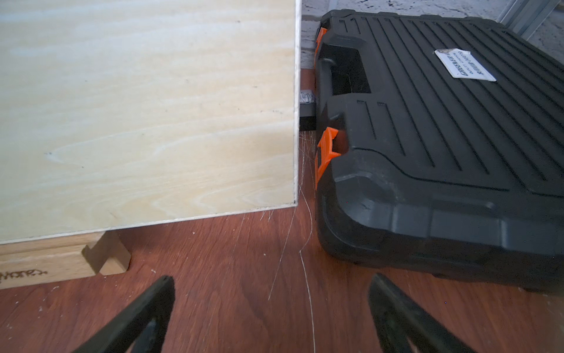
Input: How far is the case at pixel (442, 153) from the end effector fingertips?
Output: 5.4 inches
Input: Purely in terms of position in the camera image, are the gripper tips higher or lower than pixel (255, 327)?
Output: higher
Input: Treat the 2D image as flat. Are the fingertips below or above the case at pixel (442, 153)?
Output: below
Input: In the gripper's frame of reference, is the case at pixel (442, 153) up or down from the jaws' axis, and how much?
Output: up by 1.5 inches
